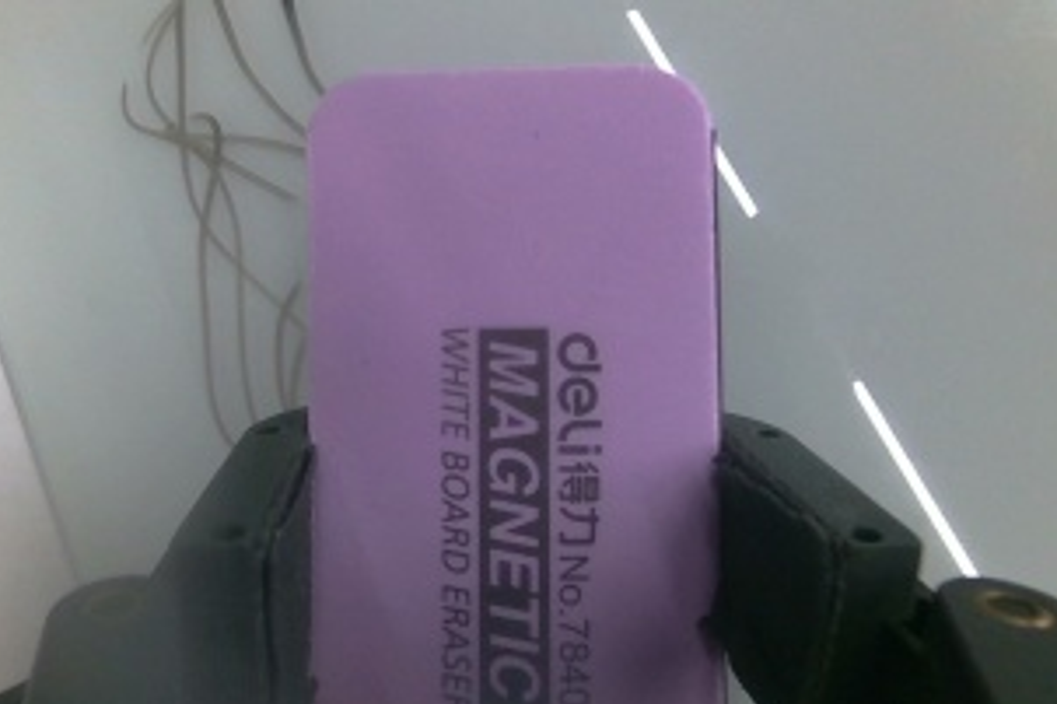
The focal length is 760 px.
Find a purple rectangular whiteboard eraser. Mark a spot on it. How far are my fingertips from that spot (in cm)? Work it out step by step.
Where the fingertips would meet: pixel (499, 478), depth ≈ 11.2 cm
Purple rectangular whiteboard eraser: pixel (516, 337), depth ≈ 7.9 cm
Ahead = object depth - fingertip depth = 7.9 - 11.2 = -3.3 cm
Right of the fingertips ≈ -0.1 cm
Down from the fingertips ≈ -1.7 cm
Distance = √(ahead² + right² + down²) = √((-3.3)² + (-0.1)² + (-1.7)²) = 3.7 cm
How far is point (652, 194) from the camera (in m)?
0.079
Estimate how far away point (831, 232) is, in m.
0.111
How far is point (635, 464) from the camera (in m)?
0.078
